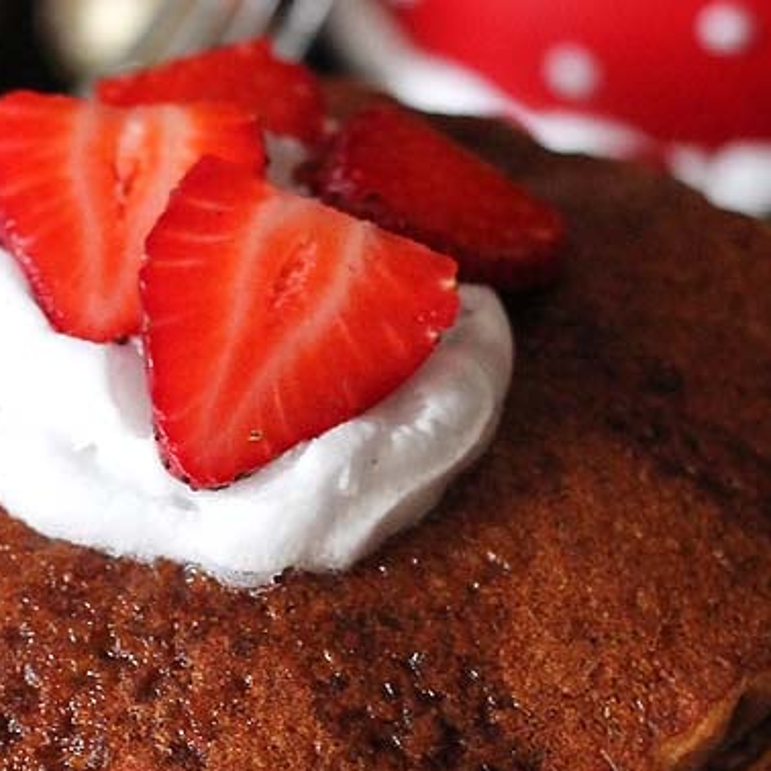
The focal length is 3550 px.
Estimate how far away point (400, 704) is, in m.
0.31
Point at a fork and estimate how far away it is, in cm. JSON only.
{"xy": [235, 3], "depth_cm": 45.4}
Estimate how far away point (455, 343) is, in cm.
31.9
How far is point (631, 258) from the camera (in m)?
0.34
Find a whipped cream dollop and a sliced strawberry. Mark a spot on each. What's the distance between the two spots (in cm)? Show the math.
Whipped cream dollop: pixel (107, 443), depth ≈ 31.3 cm
Sliced strawberry: pixel (276, 319), depth ≈ 31.1 cm
Difference across the image ≈ 1.8 cm
Depth difference = 31.3 − 31.1 = 0.2 cm
Straight-line distance = √(difference across the image² + depth difference²) = √(1.8² + 0.2²) = 1.8 cm
